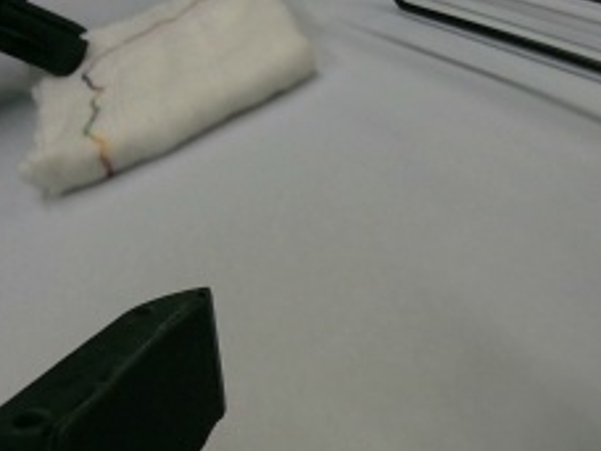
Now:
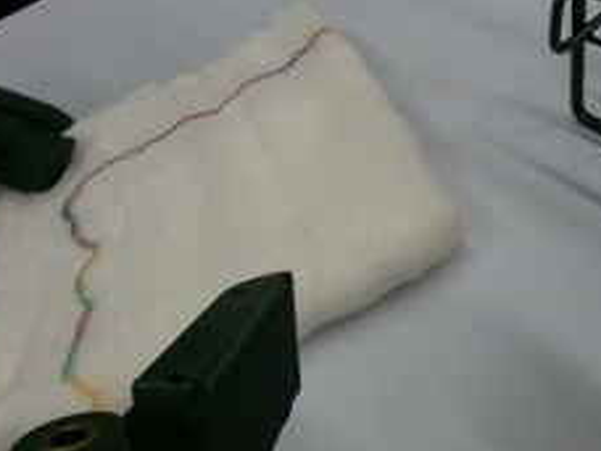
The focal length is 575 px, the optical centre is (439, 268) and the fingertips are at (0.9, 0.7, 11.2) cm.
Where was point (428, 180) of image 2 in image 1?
[296, 34]
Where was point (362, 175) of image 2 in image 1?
[258, 35]
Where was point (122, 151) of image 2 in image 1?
[118, 43]
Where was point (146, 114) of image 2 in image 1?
[134, 25]
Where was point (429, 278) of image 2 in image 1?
[297, 88]
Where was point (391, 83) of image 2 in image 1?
[290, 0]
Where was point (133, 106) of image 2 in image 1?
[126, 22]
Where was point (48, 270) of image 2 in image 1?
[73, 102]
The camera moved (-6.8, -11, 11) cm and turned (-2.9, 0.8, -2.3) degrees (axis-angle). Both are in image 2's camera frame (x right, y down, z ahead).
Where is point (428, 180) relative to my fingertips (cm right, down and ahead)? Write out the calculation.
Same point in image 1: (296, 34)
Lens distortion: small
Without the rotation = (296, 34) rotated by (2.9, -0.8, 2.3) degrees = (294, -7)
Parallax in y = -7 − 180 = -187 px
Pixels from centre = -7 − 268 = -275 px
Depth = (focal length × move down − pixels from centre × move ahead) / parallax = (575 × (-11) − (-275) × 11) / (-187) = (-6325 − (-3025)) / (-187) = -3300 / (-187) = 17.6 cm
Right of the camera = (x − centre x) × depth / focal length = (428 − 439) × 17.6 / 575 = -0.3 cm
Down from the camera = (y − centre y) × depth / focal length = (180 − 268) × 17.6 / 575 = -2.7 cm
Offset = (right, down, depth) − fingertips = (-0.3, -2.7, 17.6) − (0.9, 0.7, 11.2) = (-1.2, -3.4, 6.4) cm
If I closed now, would that point be between the fingertips? no
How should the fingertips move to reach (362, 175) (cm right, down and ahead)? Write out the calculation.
Same point in image 1: (258, 35)
Lens distortion: small
Without the rotation = (258, 35) rotated by (2.9, -0.8, 2.3) degrees = (255, -8)
Parallax in y = -8 − 175 = -183 px
Pixels from centre = -8 − 268 = -276 px
Depth = (focal length × move down − pixels from centre × move ahead) / parallax = (575 × (-11) − (-276) × 11) / (-183) = (-6325 − (-3036)) / (-183) = -3289 / (-183) = 18.0 cm
Right of the camera = (x − centre x) × depth / focal length = (362 − 439) × 18.0 / 575 = -2.4 cm
Down from the camera = (y − centre y) × depth / focal length = (175 − 268) × 18.0 / 575 = -2.9 cm
Offset = (right, down, depth) − fingertips = (-2.4, -2.9, 18.0) − (0.9, 0.7, 11.2) = (-3.3, -3.6, 6.8) cm
If I closed now, would that point be between the fingertips? no
